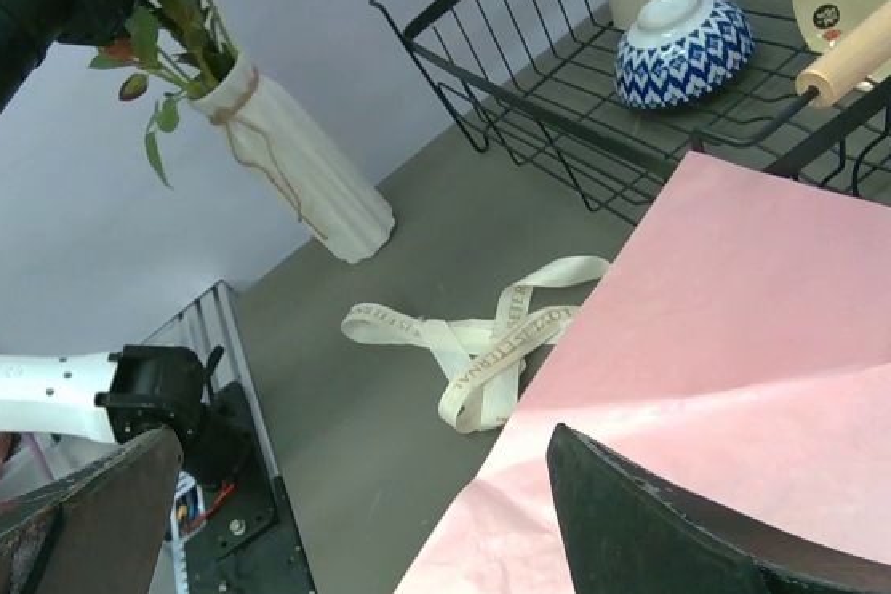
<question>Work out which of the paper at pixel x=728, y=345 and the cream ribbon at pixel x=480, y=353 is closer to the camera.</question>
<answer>the paper</answer>
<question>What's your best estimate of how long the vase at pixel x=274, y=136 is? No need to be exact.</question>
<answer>about 223 millimeters</answer>
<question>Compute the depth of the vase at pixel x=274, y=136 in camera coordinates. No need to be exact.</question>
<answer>about 561 millimeters</answer>
